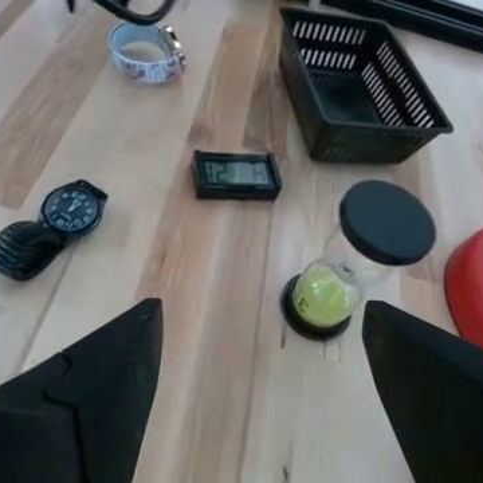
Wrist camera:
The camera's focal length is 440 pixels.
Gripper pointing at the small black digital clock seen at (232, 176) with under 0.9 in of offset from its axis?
yes
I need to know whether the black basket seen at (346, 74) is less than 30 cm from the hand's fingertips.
no
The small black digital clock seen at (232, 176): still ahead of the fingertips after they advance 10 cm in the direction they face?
yes
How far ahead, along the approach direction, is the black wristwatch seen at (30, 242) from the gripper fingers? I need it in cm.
13.3 cm
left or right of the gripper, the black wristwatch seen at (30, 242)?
left
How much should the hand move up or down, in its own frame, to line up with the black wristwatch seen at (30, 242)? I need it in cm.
down: 2.9 cm
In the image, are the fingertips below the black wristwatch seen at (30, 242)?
yes
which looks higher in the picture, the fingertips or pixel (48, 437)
the fingertips
